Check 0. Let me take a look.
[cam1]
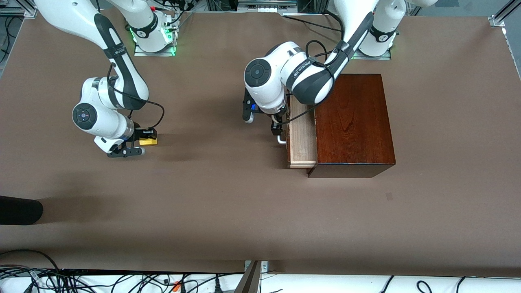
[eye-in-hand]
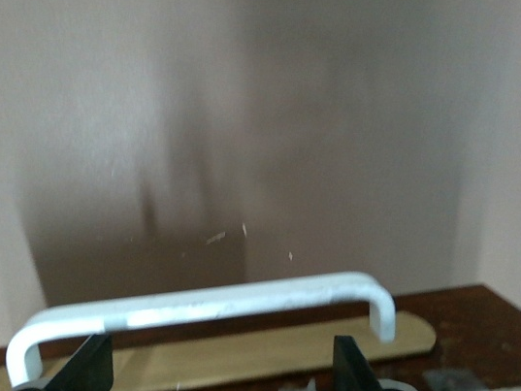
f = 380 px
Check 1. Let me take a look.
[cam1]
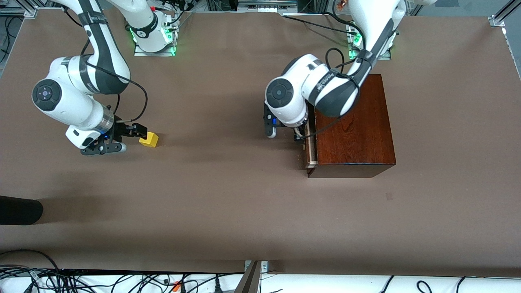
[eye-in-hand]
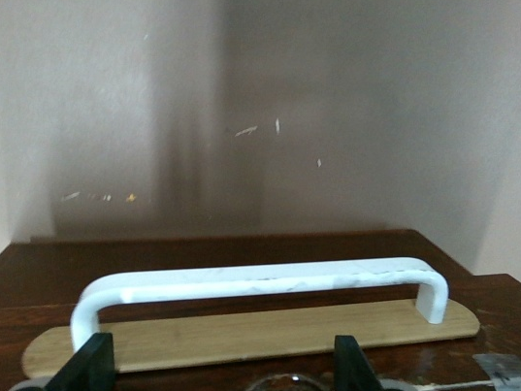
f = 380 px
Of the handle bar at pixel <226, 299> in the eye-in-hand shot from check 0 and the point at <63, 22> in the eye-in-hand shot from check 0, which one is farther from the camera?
The point at <63, 22> in the eye-in-hand shot from check 0
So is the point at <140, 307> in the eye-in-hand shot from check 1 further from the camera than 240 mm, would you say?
No
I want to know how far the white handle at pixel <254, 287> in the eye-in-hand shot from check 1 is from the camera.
About 152 mm
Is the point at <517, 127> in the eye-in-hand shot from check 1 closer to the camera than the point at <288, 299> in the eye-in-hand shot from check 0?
No
